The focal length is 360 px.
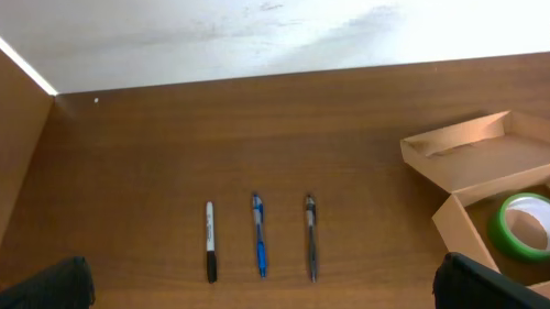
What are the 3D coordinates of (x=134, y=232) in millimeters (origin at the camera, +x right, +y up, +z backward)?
(-245, -136, -621)

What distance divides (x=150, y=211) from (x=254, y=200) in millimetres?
189

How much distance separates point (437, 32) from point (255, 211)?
46.7 cm

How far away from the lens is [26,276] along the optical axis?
60.3 centimetres

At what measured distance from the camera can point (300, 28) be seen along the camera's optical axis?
0.65m

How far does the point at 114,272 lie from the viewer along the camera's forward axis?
0.59 m

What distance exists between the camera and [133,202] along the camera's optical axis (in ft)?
2.13

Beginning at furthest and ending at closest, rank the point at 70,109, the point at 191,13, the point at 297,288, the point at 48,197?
the point at 70,109 → the point at 48,197 → the point at 191,13 → the point at 297,288

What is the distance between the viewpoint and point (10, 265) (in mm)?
617

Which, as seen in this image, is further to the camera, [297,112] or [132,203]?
[297,112]

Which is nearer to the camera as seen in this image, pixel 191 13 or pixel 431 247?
pixel 431 247

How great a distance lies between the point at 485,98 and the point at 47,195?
33.58 inches

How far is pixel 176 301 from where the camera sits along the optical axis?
1.829 feet

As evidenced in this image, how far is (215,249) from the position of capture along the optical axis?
590 millimetres

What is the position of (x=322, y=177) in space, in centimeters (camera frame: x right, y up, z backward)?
(8.4, -4.0, -63.0)

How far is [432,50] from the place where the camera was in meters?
0.70

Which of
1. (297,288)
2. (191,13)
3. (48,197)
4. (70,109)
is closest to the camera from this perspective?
(297,288)

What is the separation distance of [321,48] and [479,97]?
310 millimetres

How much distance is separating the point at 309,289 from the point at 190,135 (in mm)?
363

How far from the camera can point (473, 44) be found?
27.12 inches

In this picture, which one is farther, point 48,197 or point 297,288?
point 48,197

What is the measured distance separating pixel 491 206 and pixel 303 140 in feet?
1.07

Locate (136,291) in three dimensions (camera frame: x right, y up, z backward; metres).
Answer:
(-0.222, -0.221, -0.572)
